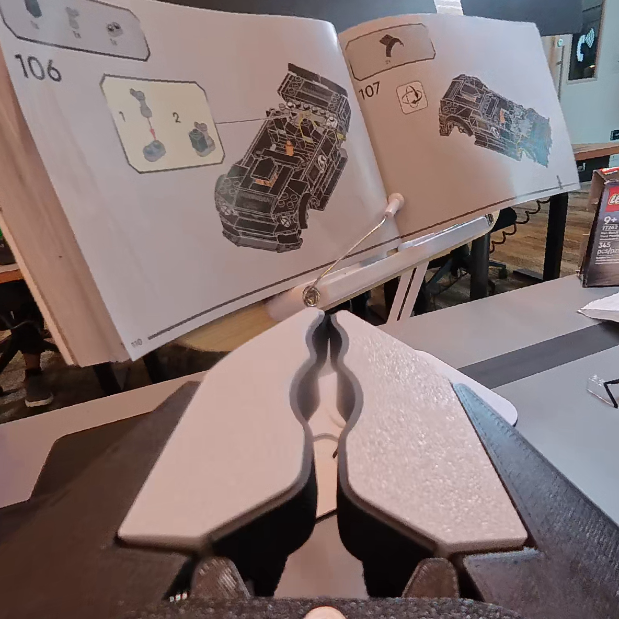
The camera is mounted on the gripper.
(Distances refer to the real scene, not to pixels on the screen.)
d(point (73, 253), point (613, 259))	62 cm.
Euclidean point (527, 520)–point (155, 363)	199 cm.
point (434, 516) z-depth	6 cm.
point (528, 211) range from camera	392 cm.
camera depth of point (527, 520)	6 cm.
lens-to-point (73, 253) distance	15 cm.
